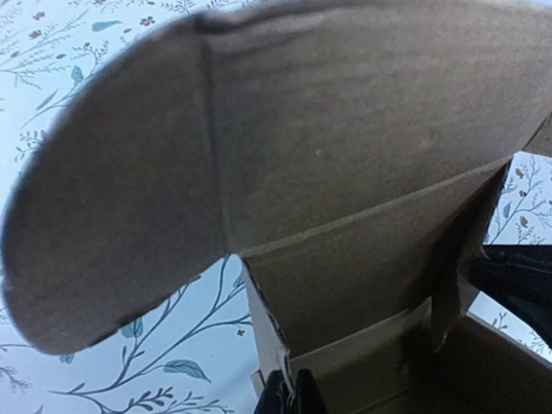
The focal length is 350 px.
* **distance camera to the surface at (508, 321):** 0.219 m
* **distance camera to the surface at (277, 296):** 0.102 m
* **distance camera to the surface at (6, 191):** 0.205 m
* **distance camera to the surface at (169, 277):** 0.065 m
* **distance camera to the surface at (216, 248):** 0.069 m
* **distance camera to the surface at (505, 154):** 0.093 m
